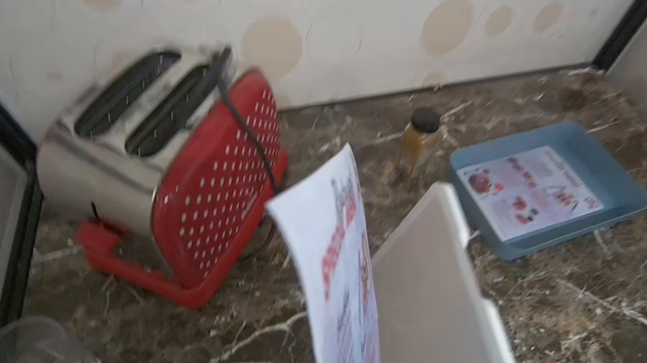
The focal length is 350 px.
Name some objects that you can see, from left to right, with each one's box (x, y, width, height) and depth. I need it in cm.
1. red metal toaster: [37, 49, 251, 260]; 33.5 cm
2. small spice jar: [400, 107, 41, 66]; 52.3 cm

